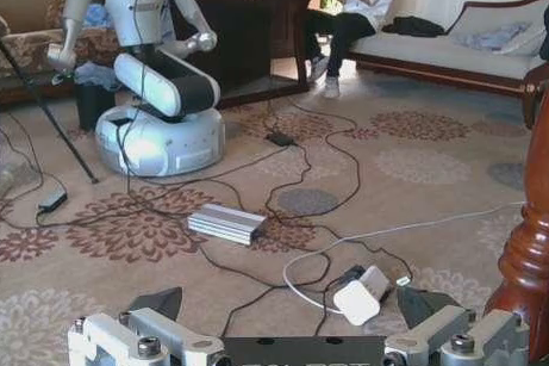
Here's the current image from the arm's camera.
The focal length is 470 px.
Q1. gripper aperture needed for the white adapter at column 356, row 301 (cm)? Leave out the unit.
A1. 10.3

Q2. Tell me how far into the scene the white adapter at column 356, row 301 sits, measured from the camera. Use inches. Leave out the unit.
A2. 47.8

